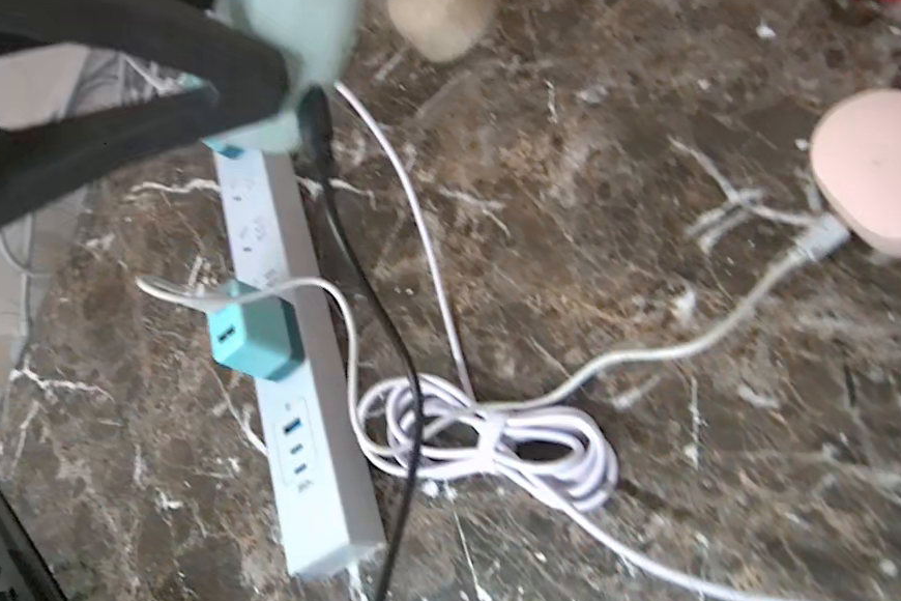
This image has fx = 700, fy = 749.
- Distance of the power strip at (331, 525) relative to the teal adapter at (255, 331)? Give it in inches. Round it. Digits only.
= 4
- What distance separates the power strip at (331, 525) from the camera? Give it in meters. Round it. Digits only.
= 0.35
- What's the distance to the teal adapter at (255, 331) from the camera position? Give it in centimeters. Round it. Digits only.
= 36
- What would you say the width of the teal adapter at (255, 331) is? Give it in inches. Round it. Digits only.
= 2
